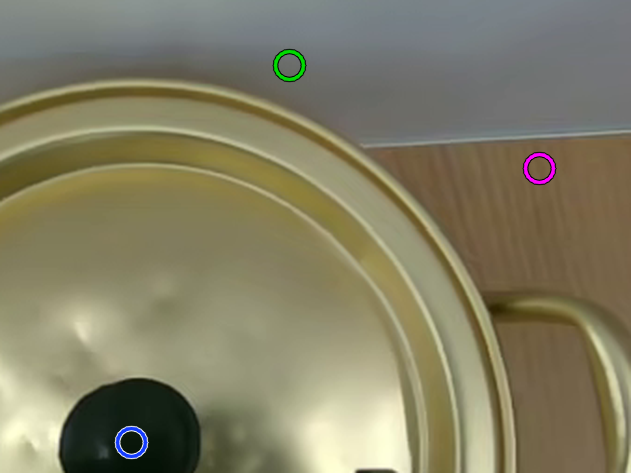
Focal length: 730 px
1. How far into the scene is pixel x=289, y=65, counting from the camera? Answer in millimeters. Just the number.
186
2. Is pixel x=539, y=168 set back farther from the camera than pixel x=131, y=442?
yes
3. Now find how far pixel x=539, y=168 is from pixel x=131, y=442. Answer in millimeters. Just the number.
176
